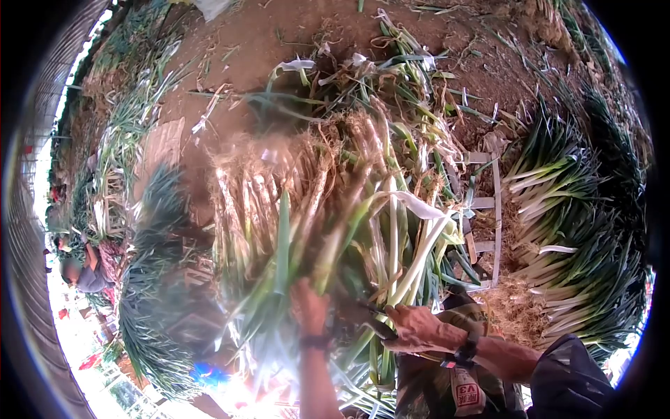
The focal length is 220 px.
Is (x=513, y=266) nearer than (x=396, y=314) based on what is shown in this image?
No

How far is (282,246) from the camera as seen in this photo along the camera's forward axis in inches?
22.69

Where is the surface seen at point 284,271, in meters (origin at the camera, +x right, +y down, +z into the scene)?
(-0.141, 0.149, 0.578)

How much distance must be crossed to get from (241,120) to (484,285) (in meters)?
1.455

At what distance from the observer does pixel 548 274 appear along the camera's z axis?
55.9cm

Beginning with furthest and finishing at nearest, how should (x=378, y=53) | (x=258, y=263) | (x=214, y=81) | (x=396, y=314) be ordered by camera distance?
(x=214, y=81)
(x=378, y=53)
(x=258, y=263)
(x=396, y=314)

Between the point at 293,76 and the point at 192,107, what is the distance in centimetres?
77.7

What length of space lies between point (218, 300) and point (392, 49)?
4.788 feet

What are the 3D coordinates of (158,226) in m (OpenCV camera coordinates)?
(-1.143, 0.053, 1.045)

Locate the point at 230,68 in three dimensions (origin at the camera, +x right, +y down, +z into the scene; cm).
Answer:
(-68.4, -97.9, 103.4)

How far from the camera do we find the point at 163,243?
101.6 centimetres

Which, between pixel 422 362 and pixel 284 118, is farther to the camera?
pixel 284 118

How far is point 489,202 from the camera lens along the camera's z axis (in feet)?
2.179

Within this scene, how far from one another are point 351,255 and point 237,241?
334 mm

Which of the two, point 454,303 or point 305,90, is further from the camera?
point 305,90

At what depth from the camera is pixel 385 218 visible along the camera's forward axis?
0.592 m

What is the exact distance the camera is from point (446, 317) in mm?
567

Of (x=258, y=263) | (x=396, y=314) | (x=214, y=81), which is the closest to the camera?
(x=396, y=314)

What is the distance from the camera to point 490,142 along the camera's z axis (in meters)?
0.829

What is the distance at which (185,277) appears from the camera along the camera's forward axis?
104.8cm

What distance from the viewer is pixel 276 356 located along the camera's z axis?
58.7 cm

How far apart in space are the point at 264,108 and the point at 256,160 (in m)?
0.622

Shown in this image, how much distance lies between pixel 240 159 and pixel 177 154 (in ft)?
3.394
